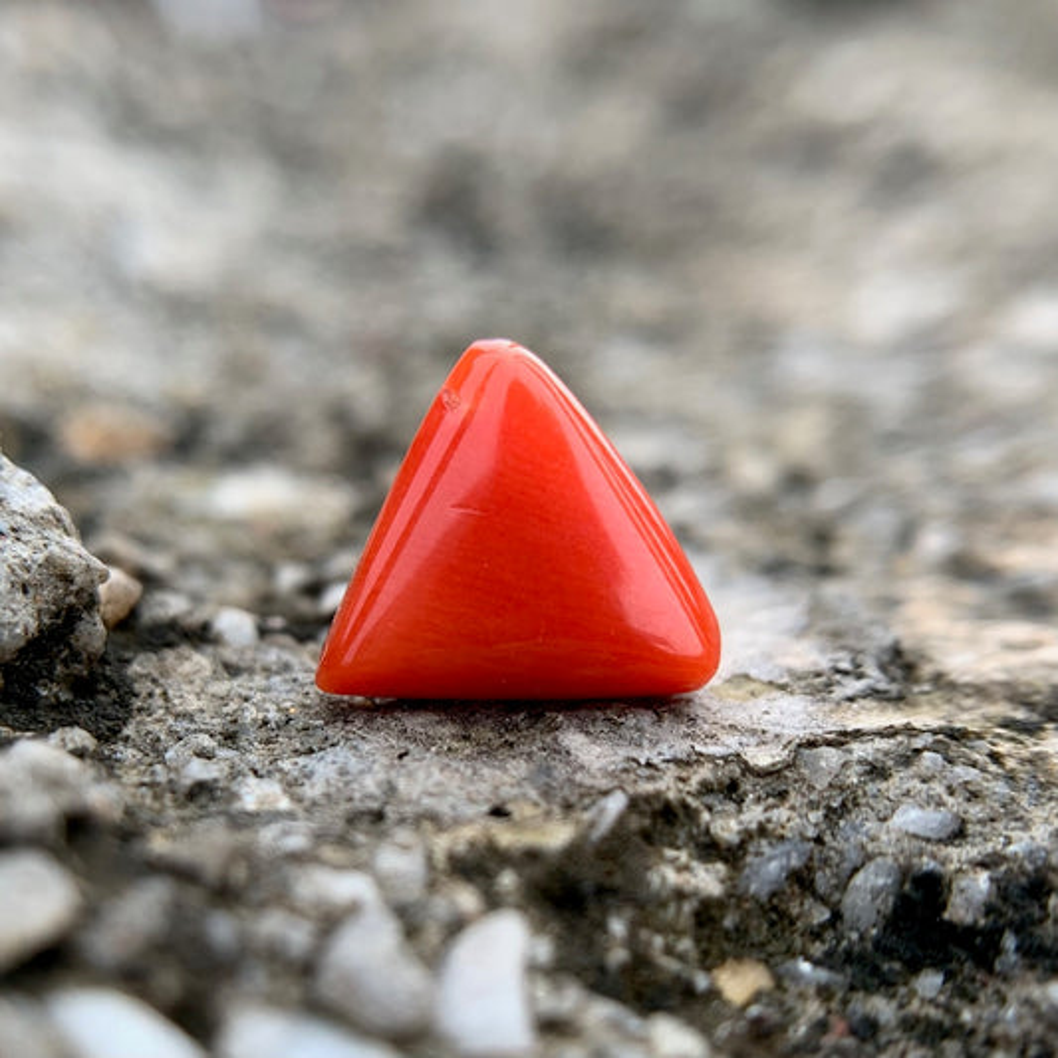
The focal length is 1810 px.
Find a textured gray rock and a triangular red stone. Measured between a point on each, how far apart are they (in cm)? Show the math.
Textured gray rock: pixel (374, 975), depth ≈ 4.5 cm
Triangular red stone: pixel (519, 558), depth ≈ 5.6 cm
Offset in the image plane ≈ 1.1 cm
Depth offset = 5.6 - 4.5 = 1.1 cm
Distance = sqrt(offset in the image plane^2 + depth offset^2) = sqrt(1.1^2 + 1.1^2) = 1.6 cm
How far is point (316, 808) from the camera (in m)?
0.051
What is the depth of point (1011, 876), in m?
0.052
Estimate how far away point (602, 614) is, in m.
0.056
